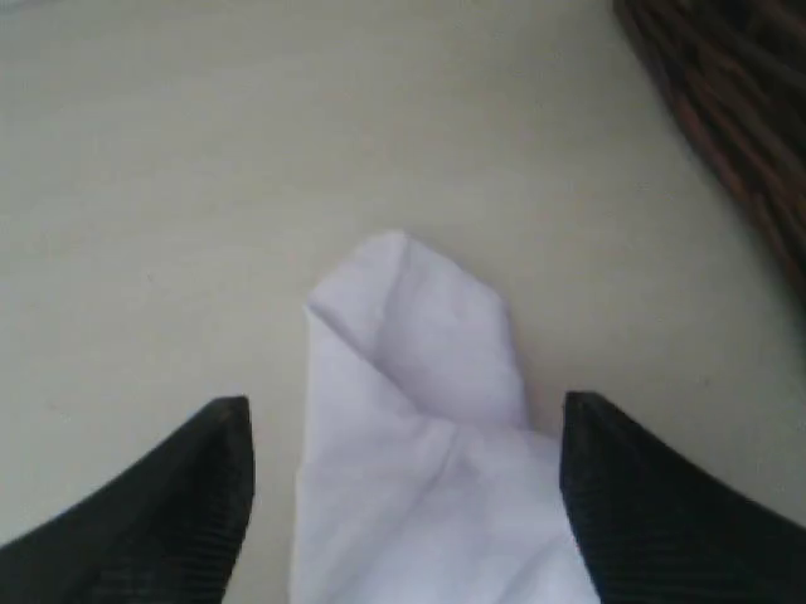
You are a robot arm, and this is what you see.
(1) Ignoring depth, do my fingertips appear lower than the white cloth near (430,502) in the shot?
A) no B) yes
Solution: A)
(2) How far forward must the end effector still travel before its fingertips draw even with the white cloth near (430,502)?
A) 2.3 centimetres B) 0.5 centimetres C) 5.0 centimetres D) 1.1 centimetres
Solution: C)
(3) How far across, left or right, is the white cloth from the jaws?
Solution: right 0.7 centimetres
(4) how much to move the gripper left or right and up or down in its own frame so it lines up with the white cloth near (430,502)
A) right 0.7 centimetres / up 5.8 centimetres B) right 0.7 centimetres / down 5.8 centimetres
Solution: B)
